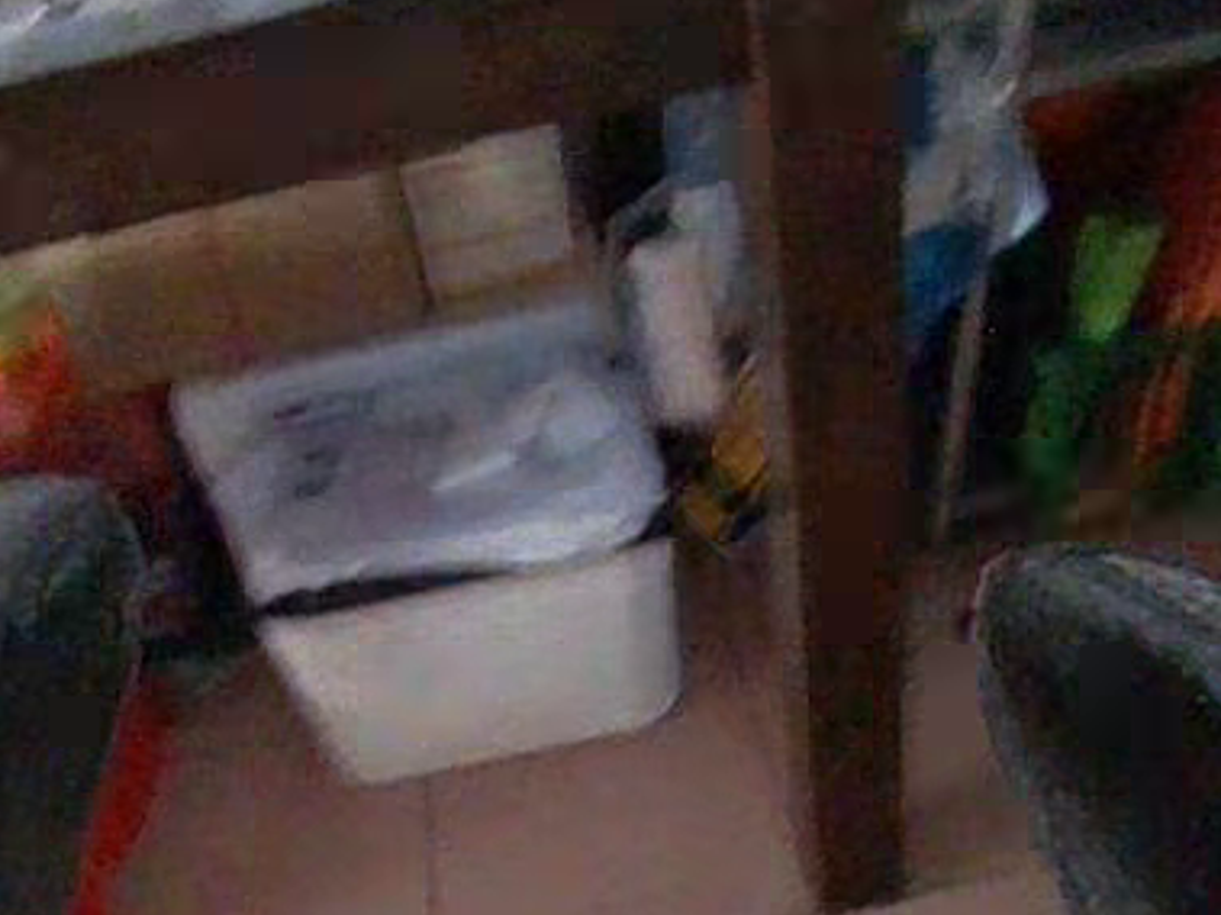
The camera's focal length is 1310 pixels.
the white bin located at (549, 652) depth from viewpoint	39.5 inches.
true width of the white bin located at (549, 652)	11.7 inches.
